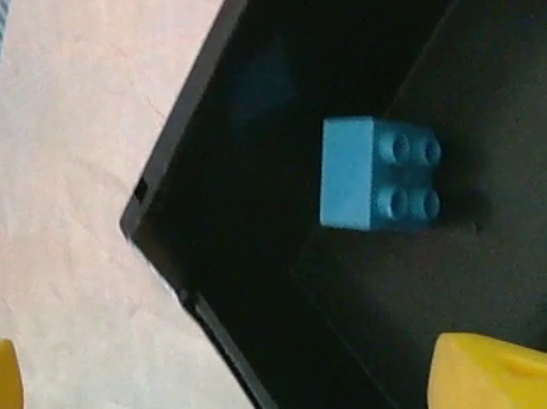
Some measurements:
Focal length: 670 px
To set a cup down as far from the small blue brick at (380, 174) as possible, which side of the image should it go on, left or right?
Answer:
Left
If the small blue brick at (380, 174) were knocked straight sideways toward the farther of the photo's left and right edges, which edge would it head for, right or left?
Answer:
Left
